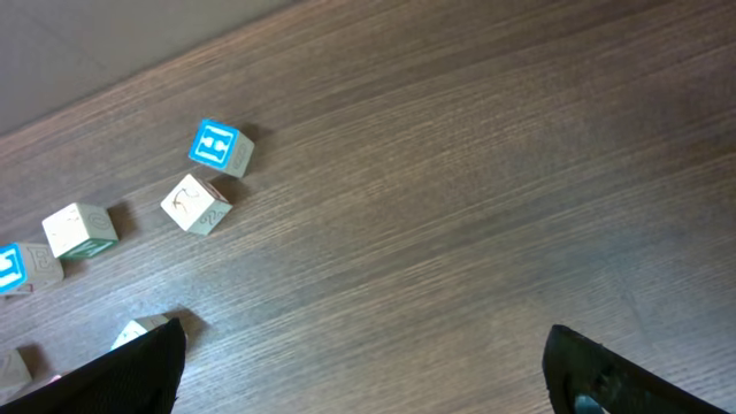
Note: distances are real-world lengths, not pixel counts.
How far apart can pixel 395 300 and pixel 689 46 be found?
28.7cm

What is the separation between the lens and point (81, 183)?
12.04 inches

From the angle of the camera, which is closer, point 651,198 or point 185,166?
point 651,198

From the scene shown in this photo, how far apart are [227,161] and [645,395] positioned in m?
0.26

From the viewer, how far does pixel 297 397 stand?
0.854 feet

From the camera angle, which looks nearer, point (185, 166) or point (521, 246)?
point (521, 246)

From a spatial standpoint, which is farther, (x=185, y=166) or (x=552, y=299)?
(x=185, y=166)

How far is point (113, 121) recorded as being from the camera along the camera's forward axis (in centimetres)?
31.2

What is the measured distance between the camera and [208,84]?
309 mm

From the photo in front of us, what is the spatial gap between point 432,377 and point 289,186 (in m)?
0.17

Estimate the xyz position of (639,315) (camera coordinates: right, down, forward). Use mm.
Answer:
(184, 73, 247)

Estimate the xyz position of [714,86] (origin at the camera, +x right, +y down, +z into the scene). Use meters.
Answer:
(0.253, -0.086, 0.267)

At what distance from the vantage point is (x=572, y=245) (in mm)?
259

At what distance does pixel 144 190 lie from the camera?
0.980 ft

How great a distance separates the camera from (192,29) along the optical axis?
30.2cm

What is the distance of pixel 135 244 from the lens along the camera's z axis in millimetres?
292

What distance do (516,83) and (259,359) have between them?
0.918 ft
